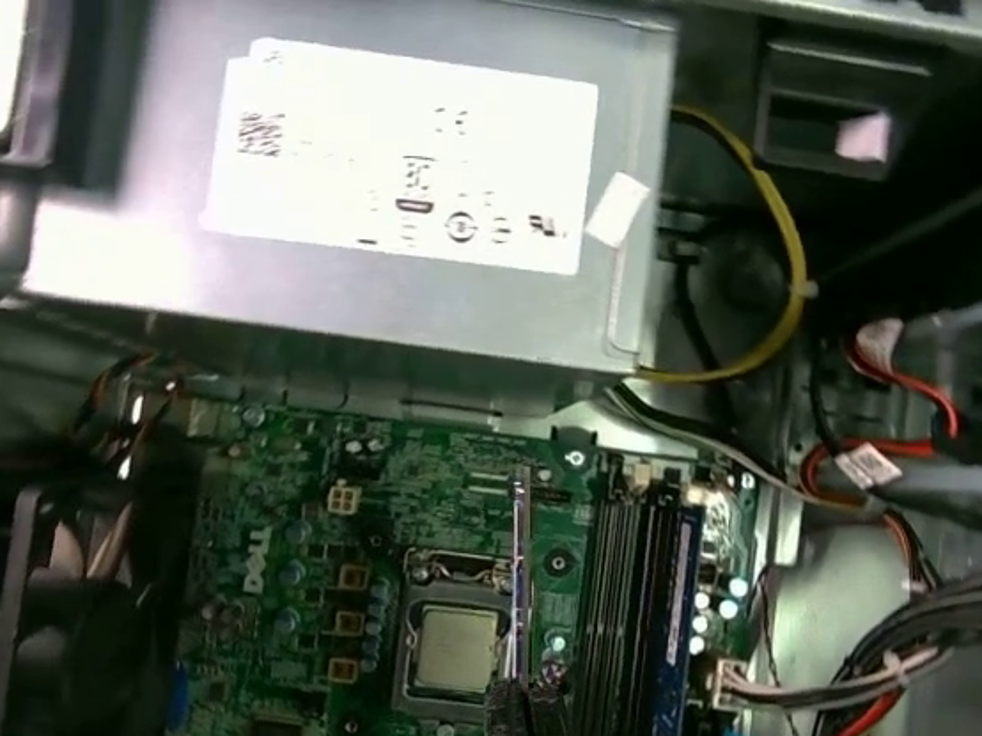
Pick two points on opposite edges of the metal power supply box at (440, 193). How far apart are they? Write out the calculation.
Physical size: about 12.0 cm
Edges: (84, 167), (655, 209)
Size in the image = sqrt((655 - 84)^2 + (209 - 167)^2) = 573 px
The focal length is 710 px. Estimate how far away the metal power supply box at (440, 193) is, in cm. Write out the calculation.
Depth = focal length * physical size / size in the image = 710 * 12.0 / 573 = 14.9 cm
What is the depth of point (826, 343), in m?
0.288
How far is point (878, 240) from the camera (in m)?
0.261
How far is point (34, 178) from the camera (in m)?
0.141
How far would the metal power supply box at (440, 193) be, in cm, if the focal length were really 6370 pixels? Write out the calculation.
Depth = focal length * physical size / size in the image = 6370 * 12.0 / 573 = 133.4 cm
